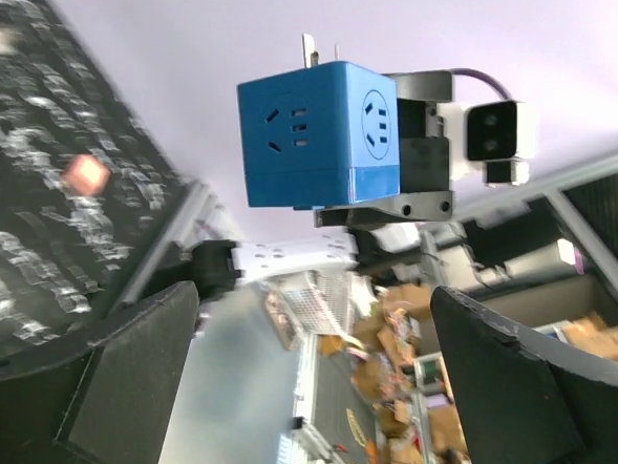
Q1. So how far is point (161, 165) from point (37, 416) (cm)? Tell me briefly.
A1. Point (161, 165) and point (37, 416) sit about 79 cm from each other.

Q2. Tell which is farther away: point (593, 460) or point (51, 331). Answer in a sentence.
A2. Between point (593, 460) and point (51, 331), the more distant from the lens is point (51, 331).

Q3. When you look at this picture and think about how far things are from the camera, which would you say is nearer, point (411, 253) or point (37, 416)? Answer in a sentence.
A3. Between point (411, 253) and point (37, 416), the one that comes first in depth is point (37, 416).

Q4. How much distance separates the camera from point (311, 290) (cm)? Tell me briefly.
A4. The image puts point (311, 290) at a depth of 106 cm.

Q5. What's the depth to point (335, 456) (cm)? Tell me briefly.
A5. The depth of point (335, 456) is 104 cm.

